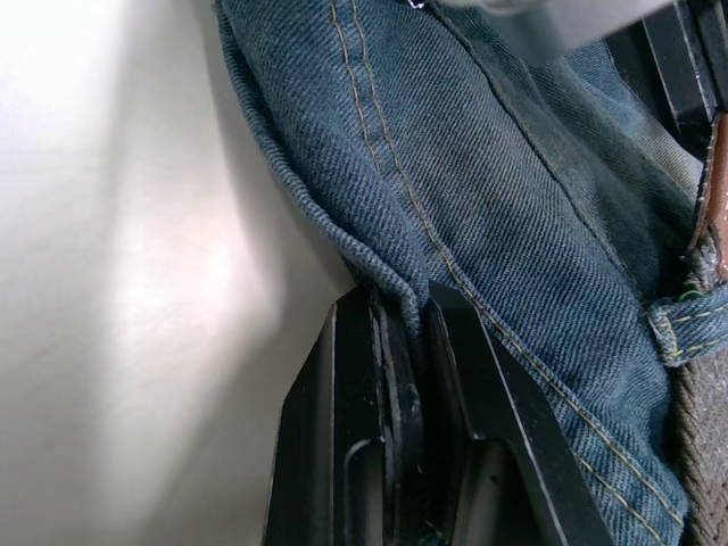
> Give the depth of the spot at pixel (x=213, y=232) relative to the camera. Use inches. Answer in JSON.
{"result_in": 3.4}
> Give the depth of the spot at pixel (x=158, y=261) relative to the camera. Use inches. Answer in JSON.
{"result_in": 3.2}
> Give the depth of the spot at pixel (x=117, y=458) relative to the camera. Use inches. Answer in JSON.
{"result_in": 2.8}
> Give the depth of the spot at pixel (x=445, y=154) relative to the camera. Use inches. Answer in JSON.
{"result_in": 4.1}
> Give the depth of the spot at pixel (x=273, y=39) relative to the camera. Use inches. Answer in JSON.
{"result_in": 3.3}
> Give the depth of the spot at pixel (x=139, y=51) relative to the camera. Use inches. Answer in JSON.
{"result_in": 3.5}
